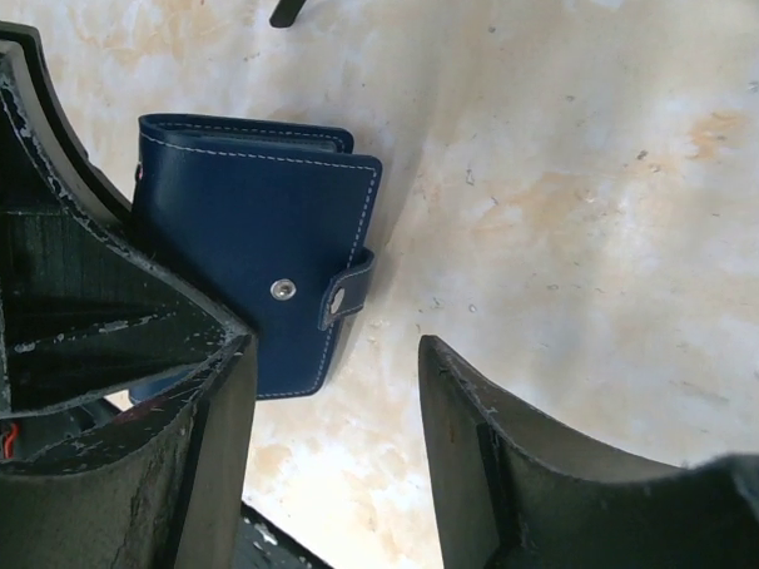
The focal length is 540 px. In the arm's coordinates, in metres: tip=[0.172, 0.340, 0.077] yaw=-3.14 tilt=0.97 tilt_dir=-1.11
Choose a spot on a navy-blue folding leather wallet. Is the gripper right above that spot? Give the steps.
Navy-blue folding leather wallet: pixel (257, 189)
Where the gripper would land: (431, 322)
Offset right in the image ≈ -0.032 m
Offset up in the image ≈ 0.045 m
Image right, in the arm's axes = (cos(yaw), sin(yaw)) = (cos(-3.14), sin(-3.14)) = (-1.000, -0.002)
Image up, in the arm's axes = (-sin(yaw), cos(yaw)) = (0.002, -1.000)
Move = offset right × image right + offset up × image up = -0.032 × (-1.000, -0.002) + 0.045 × (0.002, -1.000) = (0.032, -0.045) m
Target = tip + move = (0.172, 0.340) + (0.032, -0.045) = (0.204, 0.295) m
Length of the move = √(0.032² + (-0.045)²) = 0.055 m
Lined up (within 0.02 m)? 0.055 ≥ 0.02, so no
